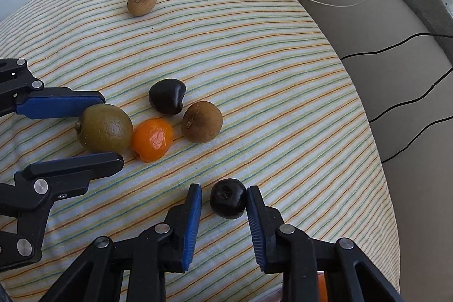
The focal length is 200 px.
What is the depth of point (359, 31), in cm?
25.3
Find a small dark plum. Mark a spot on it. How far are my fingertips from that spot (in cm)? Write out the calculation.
Where the fingertips would meet: at (222, 195), depth ≈ 12.9 cm
Small dark plum: at (228, 197), depth ≈ 11.2 cm
Forward = object depth - fingertip depth = 11.2 - 12.9 = -1.7 cm
Right of the fingertips ≈ 0.4 cm
Down from the fingertips ≈ -0.3 cm
Total distance = sqrt(forward^2 + right^2 + down^2) = sqrt((-1.7)^2 + 0.4^2 + (-0.3)^2) = 1.8 cm
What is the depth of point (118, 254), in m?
0.061
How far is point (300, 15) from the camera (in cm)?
20.2
